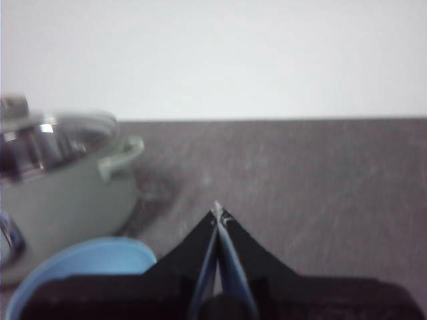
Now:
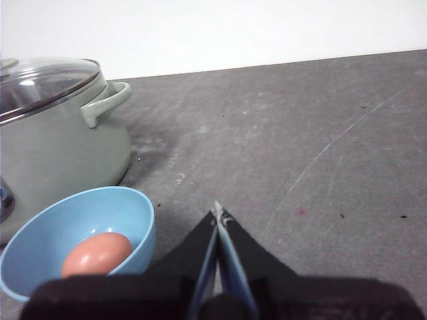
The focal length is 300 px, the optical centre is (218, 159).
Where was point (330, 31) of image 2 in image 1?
[330, 93]
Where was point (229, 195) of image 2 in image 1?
hidden
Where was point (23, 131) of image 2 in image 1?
[43, 182]
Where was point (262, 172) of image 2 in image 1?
[261, 230]
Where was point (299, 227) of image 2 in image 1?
hidden
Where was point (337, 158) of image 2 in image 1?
[333, 221]
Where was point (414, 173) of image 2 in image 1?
[406, 242]
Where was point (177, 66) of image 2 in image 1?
[185, 114]
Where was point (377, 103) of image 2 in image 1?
[373, 168]
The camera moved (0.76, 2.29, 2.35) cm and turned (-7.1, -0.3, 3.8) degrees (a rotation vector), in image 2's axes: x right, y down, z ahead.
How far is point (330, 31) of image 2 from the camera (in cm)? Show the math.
Match in image 1: (330, 93)
Lens distortion: small
With the camera's turn undone = (330, 93) rotated by (7.1, 0.3, -3.8) degrees = (330, 45)
Shift in y = 45 - 31 = 14 px
Pixels from centre = 45 - 159 = -114 px
Depth = (focal length × move down - pixels from centre × move ahead) / shift = (300 × 2.29 - (-114) × 2.35) / 14 = (687 - (-267.9)) / 14 = 954.9 / 14 = 68.2 cm
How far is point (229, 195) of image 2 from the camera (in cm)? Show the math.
Match in image 1: hidden, so can't triangulate
Estimated depth ≈ 34.5 cm
